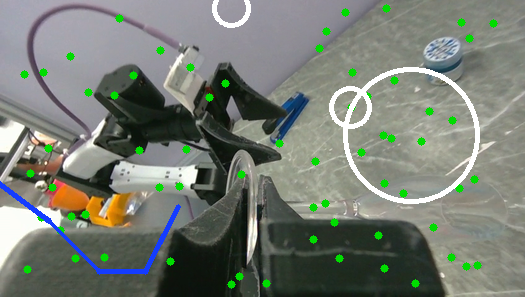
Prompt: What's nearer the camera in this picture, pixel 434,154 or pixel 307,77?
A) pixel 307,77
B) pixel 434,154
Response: B

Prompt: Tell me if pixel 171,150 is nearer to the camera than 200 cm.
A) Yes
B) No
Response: A

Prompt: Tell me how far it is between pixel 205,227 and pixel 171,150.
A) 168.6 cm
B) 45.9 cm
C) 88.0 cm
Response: C

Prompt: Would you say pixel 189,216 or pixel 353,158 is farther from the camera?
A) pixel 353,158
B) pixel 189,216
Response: B

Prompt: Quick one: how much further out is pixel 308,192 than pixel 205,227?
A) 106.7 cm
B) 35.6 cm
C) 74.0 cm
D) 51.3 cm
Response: D

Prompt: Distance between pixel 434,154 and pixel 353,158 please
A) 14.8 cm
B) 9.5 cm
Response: A

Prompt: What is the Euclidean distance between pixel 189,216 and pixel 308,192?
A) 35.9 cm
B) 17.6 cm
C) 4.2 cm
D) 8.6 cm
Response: A

